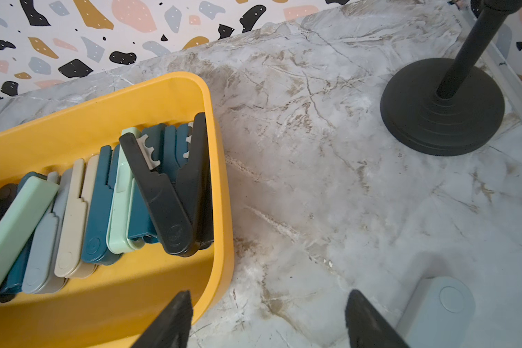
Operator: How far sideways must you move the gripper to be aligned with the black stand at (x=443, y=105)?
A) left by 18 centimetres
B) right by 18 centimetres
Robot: B
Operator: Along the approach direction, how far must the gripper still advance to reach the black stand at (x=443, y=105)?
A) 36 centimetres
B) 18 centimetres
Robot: B
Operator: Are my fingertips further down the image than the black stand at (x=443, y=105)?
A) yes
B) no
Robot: A
